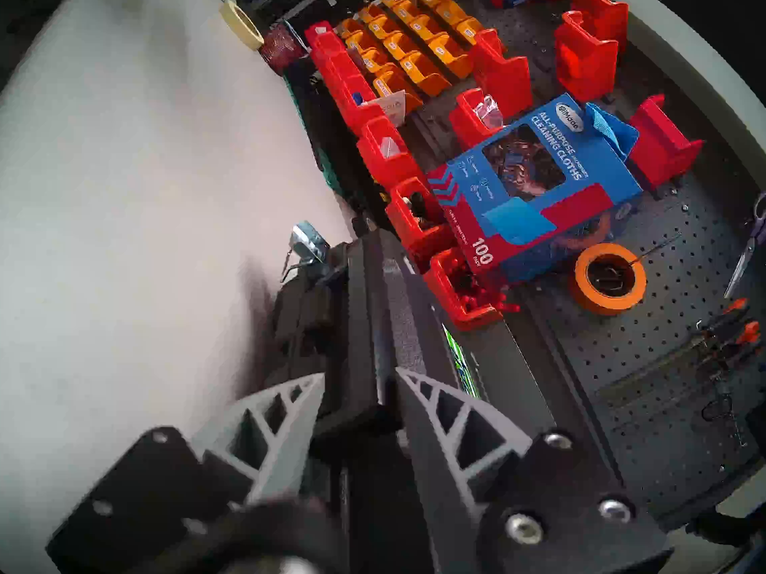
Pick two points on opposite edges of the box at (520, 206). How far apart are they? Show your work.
Real span ≈ 23.6 cm
Endpoints: (459, 244), (612, 149)
Span in pixels = √((612 − 459)² + (244 − 149)²) = 180 px
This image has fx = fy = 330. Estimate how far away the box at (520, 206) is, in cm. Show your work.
Depth = focal length × real span / span in pixels = 330 × 23.6 / 180 = 43.3 cm
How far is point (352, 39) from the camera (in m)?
0.804
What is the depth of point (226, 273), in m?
0.240
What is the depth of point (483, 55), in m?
0.530
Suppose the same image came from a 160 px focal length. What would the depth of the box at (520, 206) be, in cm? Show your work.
Depth = focal length × real span / span in pixels = 160 × 23.6 / 180 = 21.0 cm
